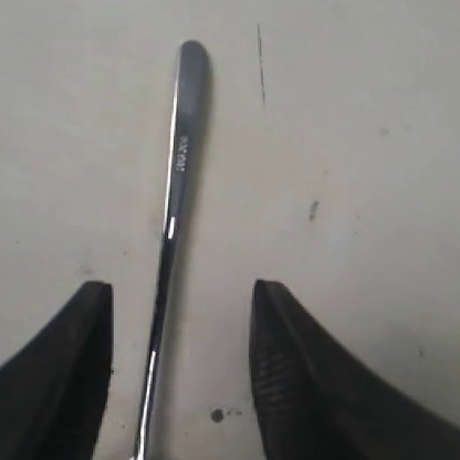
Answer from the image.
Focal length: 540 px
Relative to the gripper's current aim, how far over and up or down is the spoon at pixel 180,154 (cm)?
To line the gripper up with the spoon at pixel 180,154, it should move 0.1 centimetres left and 1.2 centimetres up.

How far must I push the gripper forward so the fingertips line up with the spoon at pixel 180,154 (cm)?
Ignoring sideways offset, the spoon at pixel 180,154 is ahead of the fingertips along the gripper's axis by 8.1 centimetres.

